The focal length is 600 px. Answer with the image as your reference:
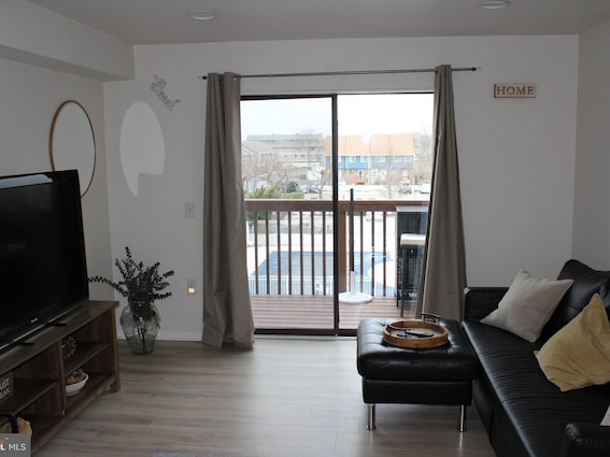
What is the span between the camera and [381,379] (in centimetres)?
338

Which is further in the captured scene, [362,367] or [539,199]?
[539,199]

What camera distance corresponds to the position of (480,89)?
469 centimetres

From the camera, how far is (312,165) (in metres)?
5.02

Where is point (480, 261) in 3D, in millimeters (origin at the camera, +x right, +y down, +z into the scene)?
(1428, 272, 4875)

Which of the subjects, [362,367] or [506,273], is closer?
[362,367]

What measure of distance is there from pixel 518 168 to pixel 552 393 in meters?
2.30

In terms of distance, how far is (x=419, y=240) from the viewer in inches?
199

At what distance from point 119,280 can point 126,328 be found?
60cm

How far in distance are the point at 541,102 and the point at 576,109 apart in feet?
0.86

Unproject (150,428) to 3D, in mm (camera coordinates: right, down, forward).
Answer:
(-916, 1183, 3522)

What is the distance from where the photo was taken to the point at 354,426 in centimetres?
351

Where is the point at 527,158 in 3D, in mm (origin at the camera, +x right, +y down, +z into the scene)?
(1760, -553, 4733)

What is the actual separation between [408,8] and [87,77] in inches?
99.5

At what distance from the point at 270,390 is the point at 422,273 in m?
1.61

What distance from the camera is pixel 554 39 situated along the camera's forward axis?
4.59 m

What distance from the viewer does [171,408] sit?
3792 millimetres

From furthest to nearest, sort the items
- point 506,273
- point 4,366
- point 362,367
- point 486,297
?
point 506,273 → point 486,297 → point 362,367 → point 4,366

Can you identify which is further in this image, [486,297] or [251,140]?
[251,140]

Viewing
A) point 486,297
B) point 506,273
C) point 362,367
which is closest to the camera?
point 362,367

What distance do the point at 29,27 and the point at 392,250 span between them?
10.6 ft

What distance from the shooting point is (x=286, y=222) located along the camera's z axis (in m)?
5.23

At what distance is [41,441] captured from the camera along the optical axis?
10.4 ft
